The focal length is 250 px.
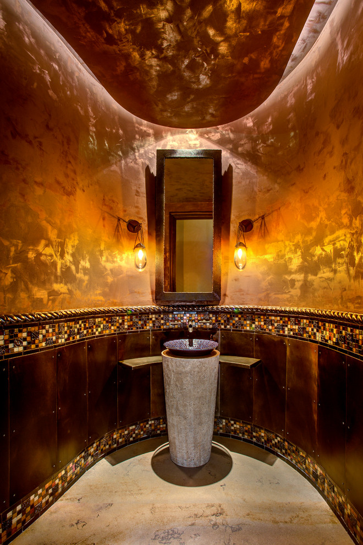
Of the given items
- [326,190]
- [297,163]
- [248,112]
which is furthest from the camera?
[248,112]

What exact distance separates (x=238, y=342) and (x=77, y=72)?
2.95 m

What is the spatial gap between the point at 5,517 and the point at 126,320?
1.52m

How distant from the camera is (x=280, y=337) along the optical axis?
7.78 feet

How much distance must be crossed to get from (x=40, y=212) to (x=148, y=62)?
156 cm

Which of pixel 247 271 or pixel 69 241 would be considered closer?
pixel 69 241

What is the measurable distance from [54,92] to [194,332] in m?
2.47

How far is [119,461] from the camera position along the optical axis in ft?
7.52

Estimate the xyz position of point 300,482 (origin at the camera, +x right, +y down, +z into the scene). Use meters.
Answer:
(0.94, 1.66, 2.01)

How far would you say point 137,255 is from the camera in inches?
110

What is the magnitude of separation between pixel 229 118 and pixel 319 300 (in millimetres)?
2135

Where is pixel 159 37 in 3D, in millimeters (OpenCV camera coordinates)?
(-169, -1786, 1931)

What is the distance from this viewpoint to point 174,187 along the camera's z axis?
2.79 m

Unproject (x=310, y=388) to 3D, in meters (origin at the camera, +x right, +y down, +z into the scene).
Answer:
(1.04, 0.94, 2.05)

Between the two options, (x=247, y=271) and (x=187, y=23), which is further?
(x=247, y=271)

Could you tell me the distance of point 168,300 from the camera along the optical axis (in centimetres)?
275

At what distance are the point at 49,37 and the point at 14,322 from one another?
84.4 inches

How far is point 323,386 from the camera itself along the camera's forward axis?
1894 mm

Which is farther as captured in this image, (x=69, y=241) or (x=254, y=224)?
(x=254, y=224)

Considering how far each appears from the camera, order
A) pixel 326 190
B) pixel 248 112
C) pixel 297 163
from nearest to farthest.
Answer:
1. pixel 326 190
2. pixel 297 163
3. pixel 248 112

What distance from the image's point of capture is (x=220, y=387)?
2.68 meters

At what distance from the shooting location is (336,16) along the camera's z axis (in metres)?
1.84

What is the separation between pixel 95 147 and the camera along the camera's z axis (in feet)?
7.98
